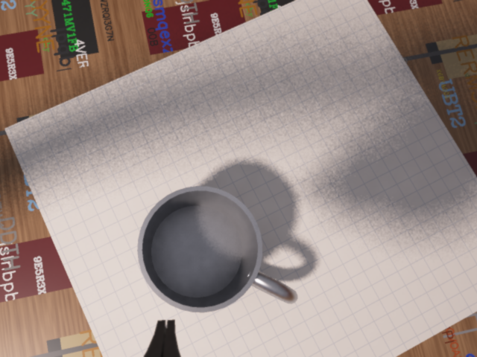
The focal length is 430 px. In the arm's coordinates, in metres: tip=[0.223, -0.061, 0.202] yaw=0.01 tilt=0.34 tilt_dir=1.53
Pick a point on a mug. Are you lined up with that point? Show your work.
Mug: pixel (204, 251)
Spot straight below the gripper: (173, 302)
Error right in the picture ≈ 0.023 m
Error up in the picture ≈ 0.031 m
Picture right, in the arm's axes = (cos(yaw), sin(yaw)) = (cos(0.01), sin(0.01)) = (1.000, 0.010)
Picture up, in the arm's axes = (-sin(yaw), cos(yaw)) = (-0.010, 1.000)
Move = error right · picture right + error up · picture up = 0.023 · (1.000, 0.010) + 0.031 · (-0.010, 1.000) = (0.023, 0.031) m
Target = tip + move = (0.223, -0.061) + (0.023, 0.031) = (0.246, -0.030) m
Distance to move = √(0.023² + 0.031²) = 0.039 m
Lined up (within 0.02 m)? 0.039 ≥ 0.02, so no
